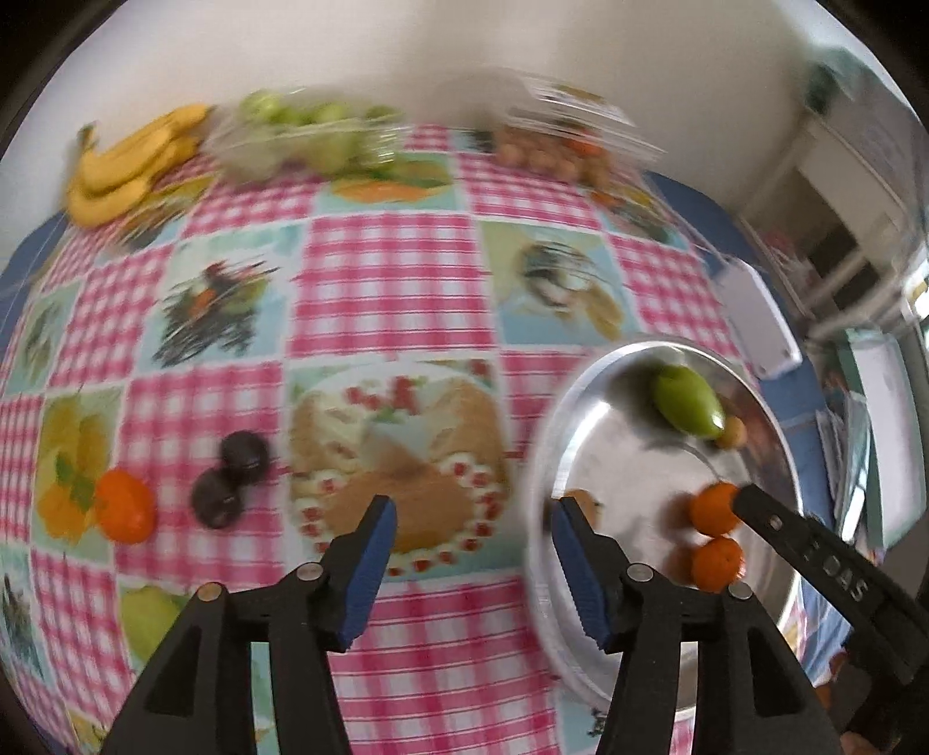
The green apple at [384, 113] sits 245 mm from the camera.
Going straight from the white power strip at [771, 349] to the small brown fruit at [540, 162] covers 283 mm.
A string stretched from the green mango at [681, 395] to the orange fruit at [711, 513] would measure 73 mm.
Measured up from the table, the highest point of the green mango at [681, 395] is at 33 mm.
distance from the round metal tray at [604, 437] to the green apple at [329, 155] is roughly 294 mm
